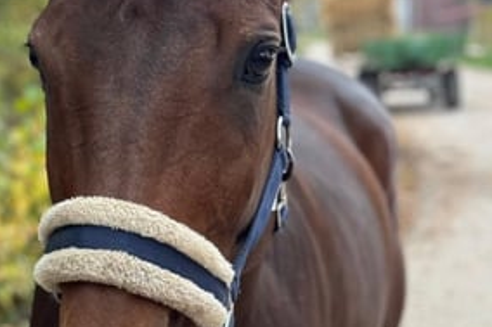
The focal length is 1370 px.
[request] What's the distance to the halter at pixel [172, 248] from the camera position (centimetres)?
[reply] About 112 centimetres from the camera.
